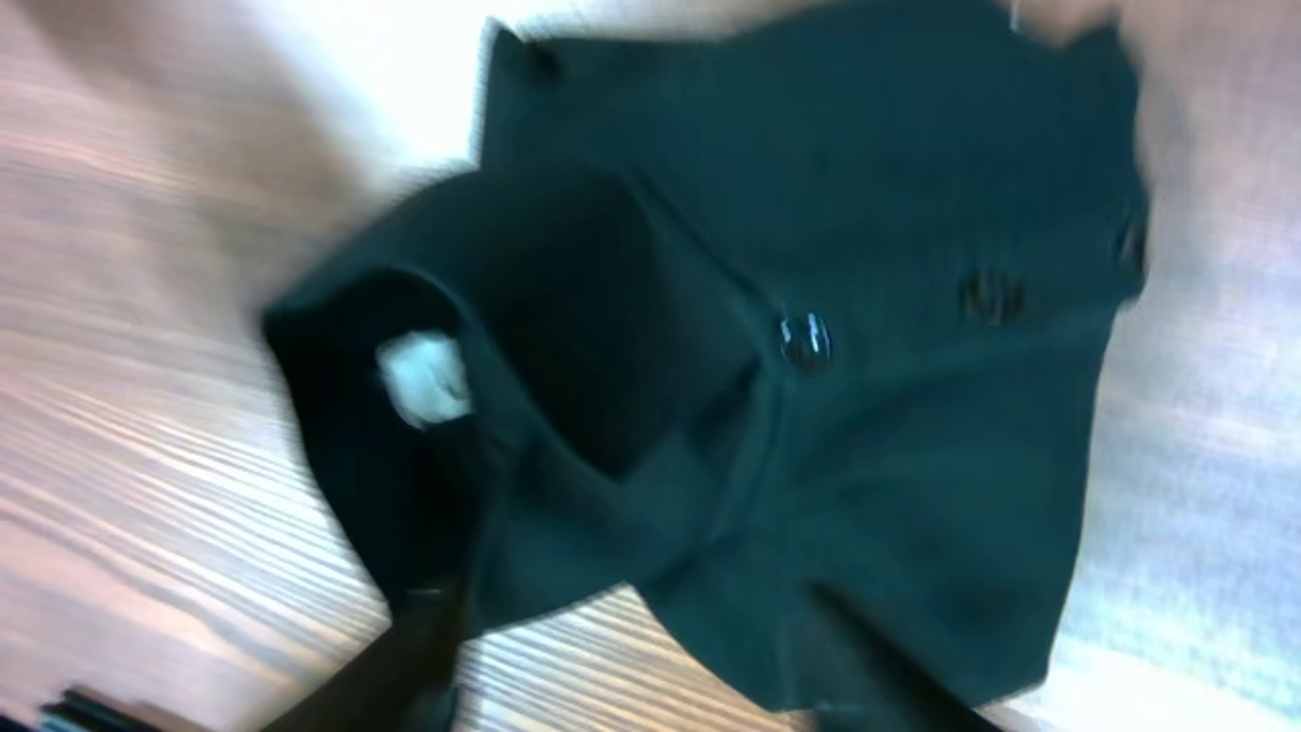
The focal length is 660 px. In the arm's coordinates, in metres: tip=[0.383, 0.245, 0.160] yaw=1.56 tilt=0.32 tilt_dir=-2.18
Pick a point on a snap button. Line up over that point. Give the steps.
Snap button: at (806, 336)
Spot straight below the gripper: (749, 377)
Error right in the image ≈ 0.017 m
Error up in the image ≈ 0.014 m
Image right, in the arm's axes = (cos(yaw), sin(yaw)) = (cos(1.56), sin(1.56)) = (0.011, 1.000)
Image up, in the arm's axes = (-sin(yaw), cos(yaw)) = (-1.000, 0.011)
Move = error right * image right + error up * image up = 0.017 * (0.011, 1.000) + 0.014 * (-1.000, 0.011) = (-0.014, 0.017) m
Target = tip + move = (0.383, 0.245) + (-0.014, 0.017) = (0.369, 0.262) m
Distance to move = sqrt((-0.014)^2 + 0.017^2) = 0.022 m
Already lined up (within 0.02 m)? 0.022 >= 0.02, so no
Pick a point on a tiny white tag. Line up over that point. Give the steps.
Tiny white tag: at (421, 367)
Spot straight below the gripper: (749, 377)
Error right in the image ≈ -0.132 m
Error up in the image ≈ -0.009 m
Image right, in the arm's axes = (cos(yaw), sin(yaw)) = (cos(1.56), sin(1.56)) = (0.011, 1.000)
Image up, in the arm's axes = (-sin(yaw), cos(yaw)) = (-1.000, 0.011)
Move = error right * image right + error up * image up = -0.132 * (0.011, 1.000) + (-0.009) * (-1.000, 0.011) = (0.008, -0.132) m
Target = tip + move = (0.383, 0.245) + (0.008, -0.132) = (0.391, 0.113) m
Distance to move = sqrt(0.008^2 + (-0.132)^2) = 0.132 m
Already lined up (within 0.02 m)? 0.132 >= 0.02, so no
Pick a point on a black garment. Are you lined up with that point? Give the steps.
Black garment: at (775, 267)
Spot straight below the gripper: (749, 377)
Error right in the image ≈ 0.006 m
Error up in the image ≈ 0.035 m
Image right, in the arm's axes = (cos(yaw), sin(yaw)) = (cos(1.56), sin(1.56)) = (0.011, 1.000)
Image up, in the arm's axes = (-sin(yaw), cos(yaw)) = (-1.000, 0.011)
Move = error right * image right + error up * image up = 0.006 * (0.011, 1.000) + 0.035 * (-1.000, 0.011) = (-0.035, 0.006) m
Target = tip + move = (0.383, 0.245) + (-0.035, 0.006) = (0.348, 0.251) m
Distance to move = sqrt((-0.035)^2 + 0.006^2) = 0.036 m
Lined up (within 0.02 m)? 0.036 >= 0.02, so no
